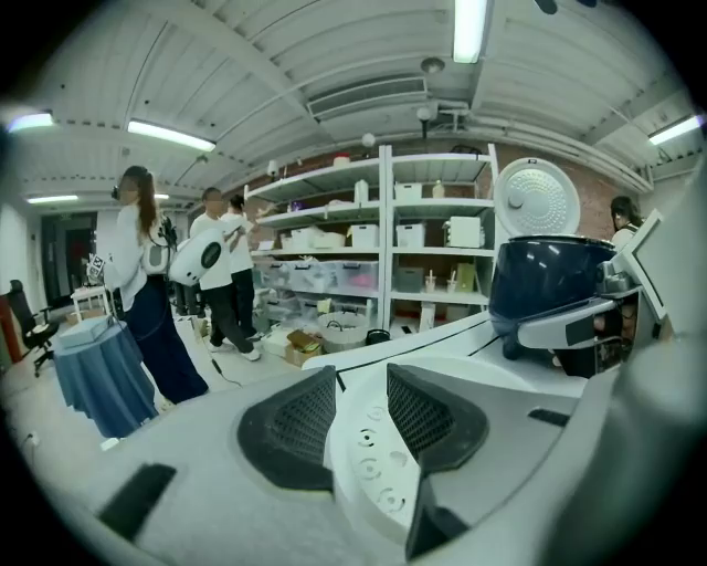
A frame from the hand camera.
Input: Which is the more faraway one, point 465,226 or point 246,261?
Output: Point 246,261 is more distant.
Input: How far is point 281,297 from where the picture was taken?
Output: 1.78 metres, roughly.
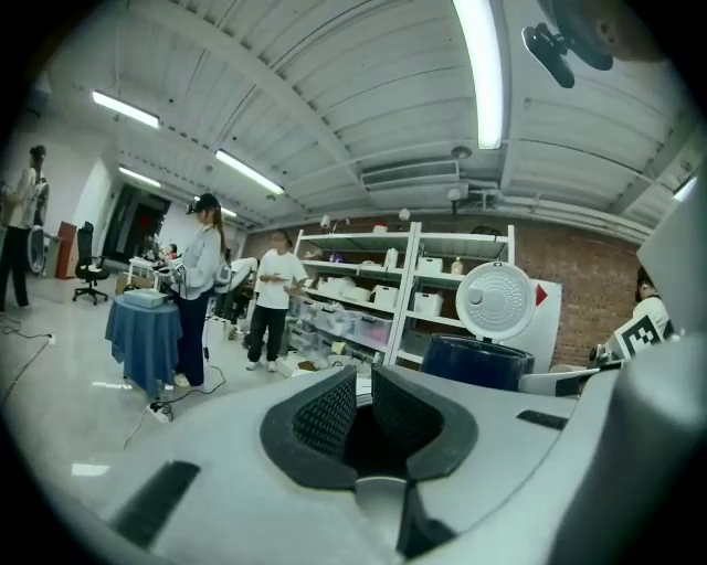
Input: Which is the more faraway one, point 485,331 or point 356,317?
Output: Point 356,317 is more distant.
Input: How far is point 221,366 from where the picture was taken?
Output: 1.34 metres, roughly.
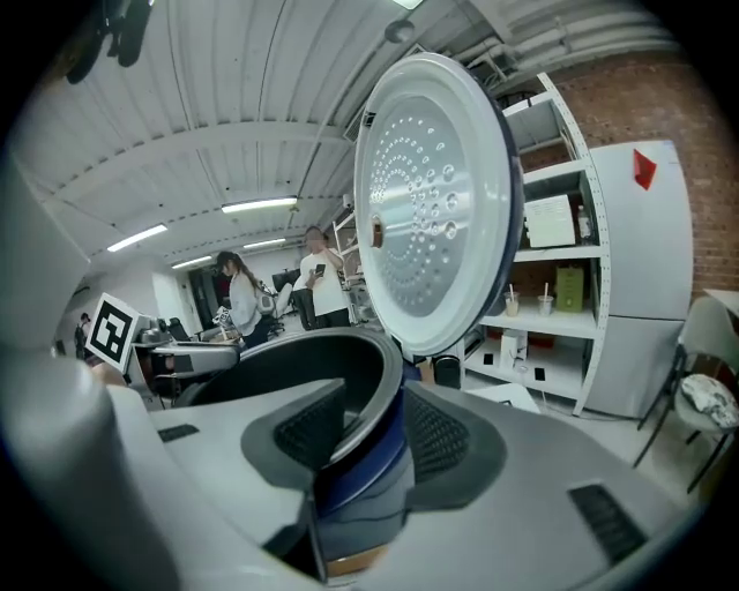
Input: Which is the more faraway one, point 420,242 or point 263,261?
Output: Point 263,261 is more distant.
Input: How far is point 246,206 from where the picture was taken?
Output: 2.11 metres, roughly.
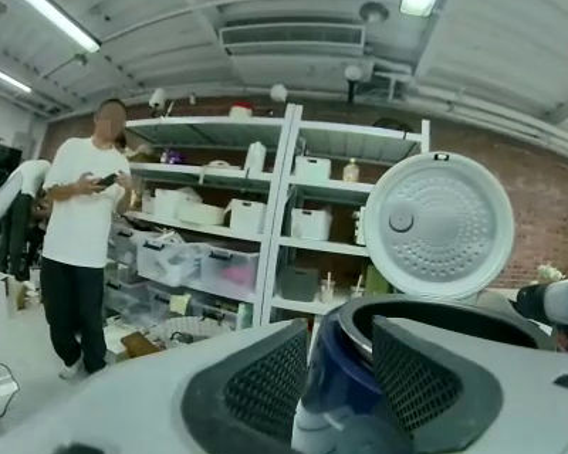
Input: Which is the more faraway one, point 164,170 or point 428,169?
Output: Point 164,170 is more distant.
Input: How far is point 357,190 from where the picture was taken?
Output: 1.34 metres, roughly.
